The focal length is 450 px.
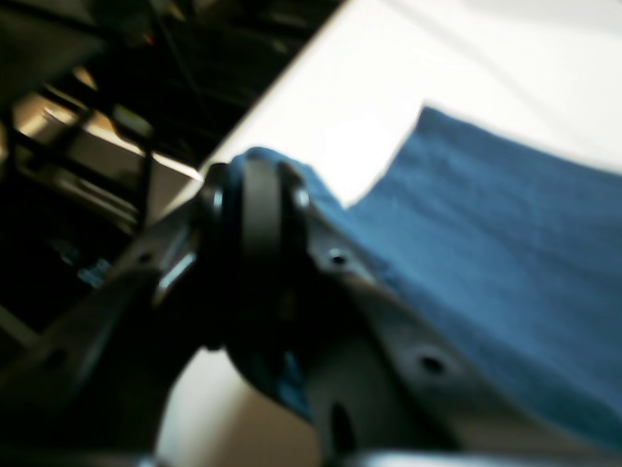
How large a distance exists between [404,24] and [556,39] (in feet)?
0.590

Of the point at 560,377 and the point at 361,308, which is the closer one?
the point at 361,308

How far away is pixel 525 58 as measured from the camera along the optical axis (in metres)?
0.559

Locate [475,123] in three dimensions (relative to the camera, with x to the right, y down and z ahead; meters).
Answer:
(0.167, -0.115, 0.489)

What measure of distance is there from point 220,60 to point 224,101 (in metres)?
0.167

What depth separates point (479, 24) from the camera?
2.008 ft

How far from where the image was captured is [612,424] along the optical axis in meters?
0.292

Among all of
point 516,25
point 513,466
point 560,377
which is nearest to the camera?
point 513,466

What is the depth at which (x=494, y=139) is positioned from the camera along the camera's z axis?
46.7 cm

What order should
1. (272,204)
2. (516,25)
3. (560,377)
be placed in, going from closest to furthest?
(272,204), (560,377), (516,25)

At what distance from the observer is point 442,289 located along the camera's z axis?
0.359 meters

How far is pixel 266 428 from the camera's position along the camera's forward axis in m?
0.304

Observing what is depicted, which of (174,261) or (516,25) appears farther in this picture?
(516,25)

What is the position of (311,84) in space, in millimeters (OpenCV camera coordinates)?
(-2, -183, 546)

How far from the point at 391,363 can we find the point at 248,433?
27.0 centimetres

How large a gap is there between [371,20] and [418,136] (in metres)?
0.255

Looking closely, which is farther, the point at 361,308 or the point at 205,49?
the point at 205,49

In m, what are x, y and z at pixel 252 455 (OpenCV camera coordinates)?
(-0.040, 0.145, 0.293)

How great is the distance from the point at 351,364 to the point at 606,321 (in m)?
0.324

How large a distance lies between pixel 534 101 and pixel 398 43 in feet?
0.598

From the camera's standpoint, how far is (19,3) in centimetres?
52.8

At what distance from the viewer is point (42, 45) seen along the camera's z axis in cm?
47.7

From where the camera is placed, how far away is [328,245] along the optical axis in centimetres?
9.2
